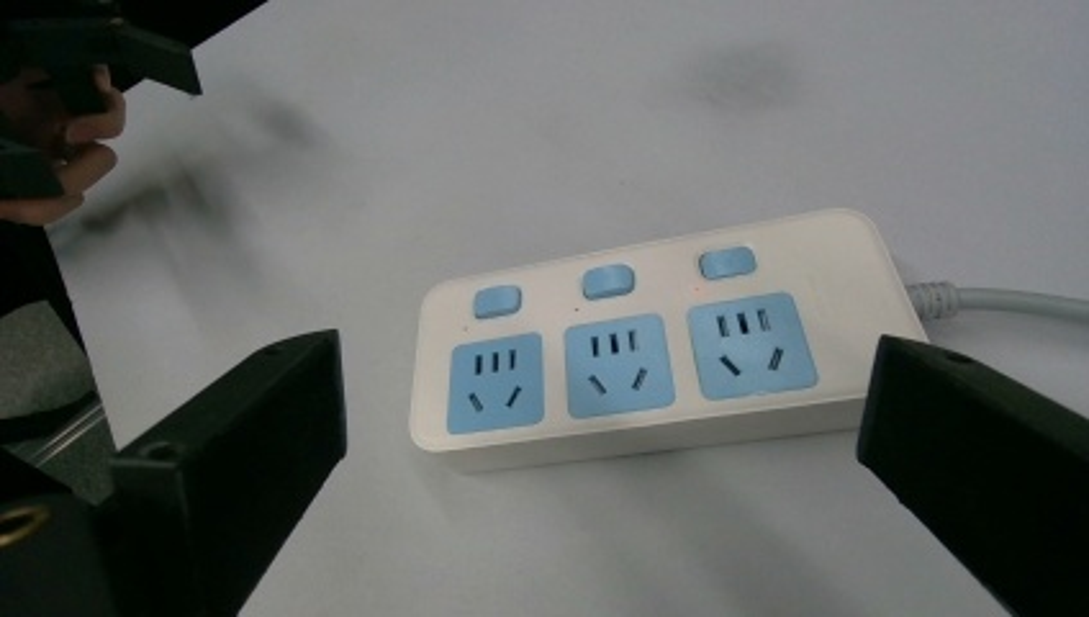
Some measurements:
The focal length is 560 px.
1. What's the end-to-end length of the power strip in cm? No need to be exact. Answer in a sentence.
The maximum extent of the power strip is roughly 16 centimetres.
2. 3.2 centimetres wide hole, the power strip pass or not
No.
